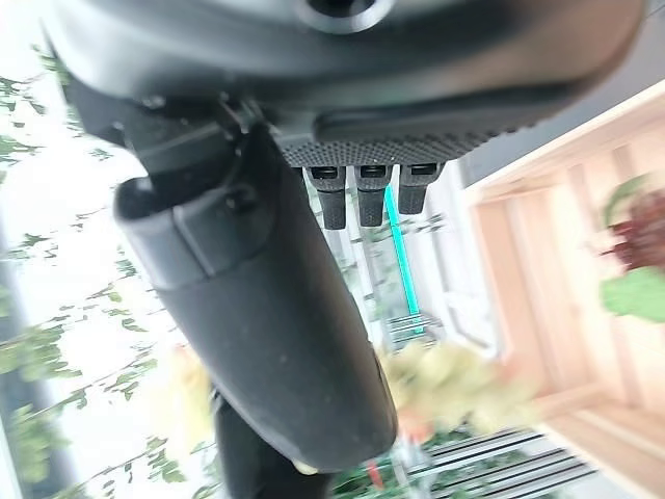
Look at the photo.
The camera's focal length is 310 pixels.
Tell me whether the point at column 98, row 60 is closer to the camera than the point at column 276, row 452. -> yep
Give an estimate of the distance between the point at column 364, row 447 and the point at column 475, row 68. (in m) Just the number. -> 0.086
What is the distance between the camera and the point at column 364, row 447, in m? Just the number. -> 0.081
